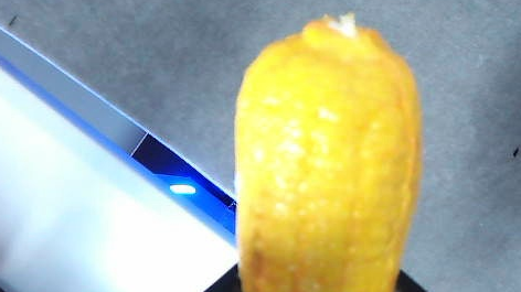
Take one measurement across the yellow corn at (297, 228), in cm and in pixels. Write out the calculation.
Real span ~ 3.6 cm
Endpoints: (237, 228), (407, 230)
Span in the image = sqrt((407 - 237)**2 + (230 - 228)**2) = 170 px
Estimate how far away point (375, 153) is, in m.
0.09
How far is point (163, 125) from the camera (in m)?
0.34
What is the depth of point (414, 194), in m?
0.10
